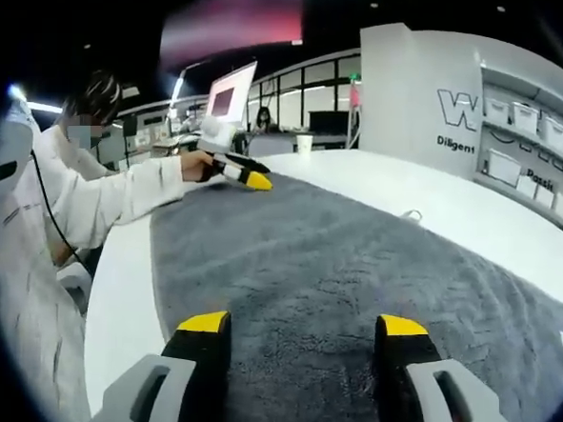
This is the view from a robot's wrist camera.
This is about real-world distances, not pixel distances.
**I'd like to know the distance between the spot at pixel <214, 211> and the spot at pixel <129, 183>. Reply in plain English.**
Between the spot at pixel <214, 211> and the spot at pixel <129, 183>, the distance is 19 cm.

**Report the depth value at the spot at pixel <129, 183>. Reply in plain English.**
Seen from the camera, the spot at pixel <129, 183> lies at a depth of 30 cm.

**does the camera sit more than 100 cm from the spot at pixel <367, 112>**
yes

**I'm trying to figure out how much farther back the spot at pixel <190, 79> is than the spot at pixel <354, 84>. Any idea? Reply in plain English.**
Relative to the spot at pixel <354, 84>, the spot at pixel <190, 79> is further back by 184 cm.

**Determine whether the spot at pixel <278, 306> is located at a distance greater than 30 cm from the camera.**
no

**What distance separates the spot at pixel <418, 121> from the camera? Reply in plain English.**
As far as I can tell, the spot at pixel <418, 121> is 196 cm from the camera.

